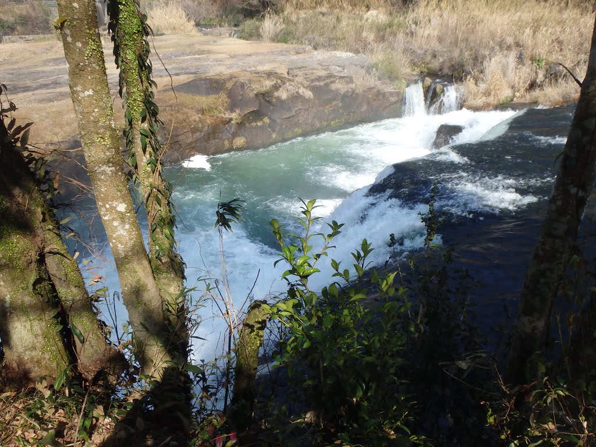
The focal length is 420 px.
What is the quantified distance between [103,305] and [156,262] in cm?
372

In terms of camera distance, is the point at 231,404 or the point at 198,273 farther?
the point at 198,273

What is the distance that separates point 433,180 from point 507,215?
65.0 inches

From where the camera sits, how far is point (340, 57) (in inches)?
579

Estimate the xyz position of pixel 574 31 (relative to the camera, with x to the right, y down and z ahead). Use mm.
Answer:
(8604, -5975, 13219)

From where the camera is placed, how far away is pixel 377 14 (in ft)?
59.7

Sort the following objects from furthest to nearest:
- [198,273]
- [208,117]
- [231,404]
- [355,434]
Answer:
[208,117] → [198,273] → [231,404] → [355,434]

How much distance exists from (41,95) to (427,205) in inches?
405

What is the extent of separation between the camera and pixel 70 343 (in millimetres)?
2848

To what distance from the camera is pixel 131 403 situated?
2.70 meters

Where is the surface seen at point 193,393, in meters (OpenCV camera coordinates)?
(-0.68, 1.11, 2.78)

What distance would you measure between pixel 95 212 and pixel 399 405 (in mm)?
2511

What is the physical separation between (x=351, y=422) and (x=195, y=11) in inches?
900

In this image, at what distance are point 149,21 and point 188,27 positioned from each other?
6.89 ft

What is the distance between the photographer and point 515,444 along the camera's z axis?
2207mm

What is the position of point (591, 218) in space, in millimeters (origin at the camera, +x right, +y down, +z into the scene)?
(1474, -25, 2135)

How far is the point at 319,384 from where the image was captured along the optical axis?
81.8 inches

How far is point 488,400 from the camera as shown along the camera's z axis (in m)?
2.59

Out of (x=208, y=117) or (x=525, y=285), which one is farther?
(x=208, y=117)

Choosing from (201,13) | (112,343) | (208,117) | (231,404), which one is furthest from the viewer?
(201,13)

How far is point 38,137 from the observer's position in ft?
29.1

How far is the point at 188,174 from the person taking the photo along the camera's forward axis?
10172 mm

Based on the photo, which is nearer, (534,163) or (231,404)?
(231,404)
